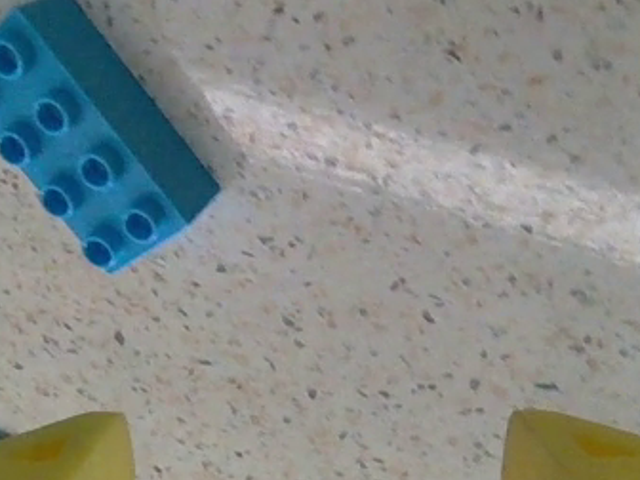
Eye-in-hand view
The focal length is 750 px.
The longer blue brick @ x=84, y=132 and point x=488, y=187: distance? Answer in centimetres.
They're about 9.4 cm apart.
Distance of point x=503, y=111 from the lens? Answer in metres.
Depth: 0.158 m.
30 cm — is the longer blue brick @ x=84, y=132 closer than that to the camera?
yes
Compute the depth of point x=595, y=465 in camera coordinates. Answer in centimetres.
It's roughly 7.6 cm from the lens.
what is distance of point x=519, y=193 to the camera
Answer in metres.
Estimated at 0.167 m.
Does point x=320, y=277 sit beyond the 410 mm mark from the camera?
no
